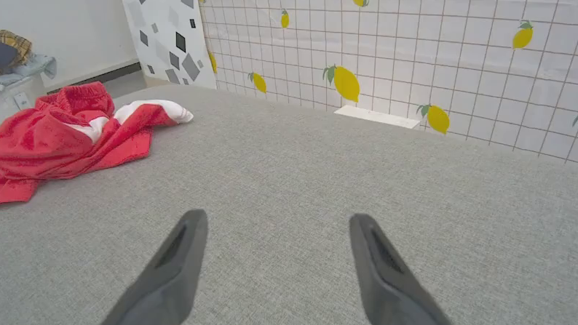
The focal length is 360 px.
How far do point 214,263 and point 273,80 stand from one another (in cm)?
91.8

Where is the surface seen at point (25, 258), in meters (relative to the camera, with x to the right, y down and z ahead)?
(-0.205, 0.074, 0.259)

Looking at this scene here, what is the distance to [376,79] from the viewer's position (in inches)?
34.77

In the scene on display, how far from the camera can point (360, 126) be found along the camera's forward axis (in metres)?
0.403

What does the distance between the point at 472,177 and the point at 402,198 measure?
67 millimetres

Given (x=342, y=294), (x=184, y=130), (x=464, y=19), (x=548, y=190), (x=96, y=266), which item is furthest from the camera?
(x=464, y=19)

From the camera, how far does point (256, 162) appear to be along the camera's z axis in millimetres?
344

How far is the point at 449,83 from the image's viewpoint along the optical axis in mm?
779

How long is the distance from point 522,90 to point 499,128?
8.3 centimetres

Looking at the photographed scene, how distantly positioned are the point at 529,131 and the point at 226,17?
2.774 feet

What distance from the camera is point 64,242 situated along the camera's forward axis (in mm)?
269

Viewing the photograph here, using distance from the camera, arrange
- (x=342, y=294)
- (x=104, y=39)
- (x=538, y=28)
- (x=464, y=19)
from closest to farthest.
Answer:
(x=342, y=294), (x=538, y=28), (x=464, y=19), (x=104, y=39)

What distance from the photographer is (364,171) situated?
318 millimetres

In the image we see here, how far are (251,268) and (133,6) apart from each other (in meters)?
1.445

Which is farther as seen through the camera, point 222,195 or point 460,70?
point 460,70

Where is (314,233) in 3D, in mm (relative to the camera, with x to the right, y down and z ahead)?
(19, 50, 252)

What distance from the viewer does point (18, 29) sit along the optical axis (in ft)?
4.774

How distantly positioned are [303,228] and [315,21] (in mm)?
775

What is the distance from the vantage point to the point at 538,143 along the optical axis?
28.13 inches

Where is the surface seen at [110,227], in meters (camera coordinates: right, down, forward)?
(-0.144, 0.053, 0.277)

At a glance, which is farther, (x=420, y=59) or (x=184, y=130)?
(x=420, y=59)

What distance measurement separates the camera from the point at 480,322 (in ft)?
0.609

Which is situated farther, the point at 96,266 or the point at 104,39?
the point at 104,39
